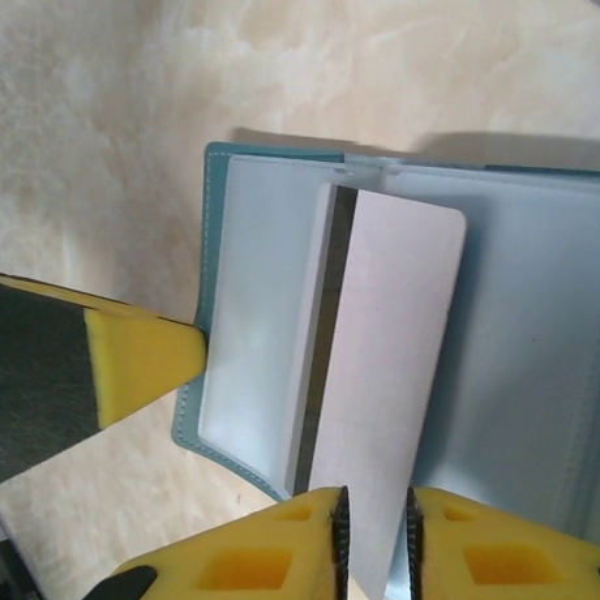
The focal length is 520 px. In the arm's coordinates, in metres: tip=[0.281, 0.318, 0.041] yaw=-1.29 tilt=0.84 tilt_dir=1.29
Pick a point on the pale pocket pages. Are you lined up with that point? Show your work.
Pale pocket pages: at (545, 352)
Where the gripper would land if lowered straight down: (434, 487)
Offset right in the picture ≈ 0.024 m
Offset up in the picture ≈ 0.029 m
Picture right, in the arm's axes = (cos(yaw), sin(yaw)) = (cos(-1.29), sin(-1.29)) = (0.277, -0.961)
Picture up, in the arm's axes = (-sin(yaw), cos(yaw)) = (0.961, 0.277)
Move = offset right · picture right + offset up · picture up = 0.024 · (0.277, -0.961) + 0.029 · (0.961, 0.277) = (0.035, -0.015) m
Goal = tip + move = (0.281, 0.318) + (0.035, -0.015) = (0.316, 0.303) m
Length of the move = √(0.035² + (-0.015)²) = 0.038 m
Lined up (within 0.02 m)? 0.038 ≥ 0.02, so no
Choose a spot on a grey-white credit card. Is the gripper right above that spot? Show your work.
Grey-white credit card: at (389, 352)
Where the gripper would land if lowered straight down: (434, 487)
Offset right in the picture ≈ -0.010 m
Offset up in the picture ≈ 0.027 m
Picture right, in the arm's axes = (cos(yaw), sin(yaw)) = (cos(-1.29), sin(-1.29)) = (0.277, -0.961)
Picture up, in the arm's axes = (-sin(yaw), cos(yaw)) = (0.961, 0.277)
Move = offset right · picture right + offset up · picture up = -0.010 · (0.277, -0.961) + 0.027 · (0.961, 0.277) = (0.023, 0.017) m
Goal = tip + move = (0.281, 0.318) + (0.023, 0.017) = (0.304, 0.335) m
Length of the move = √(0.023² + 0.017²) = 0.029 m
Lined up (within 0.02 m)? 0.029 ≥ 0.02, so no
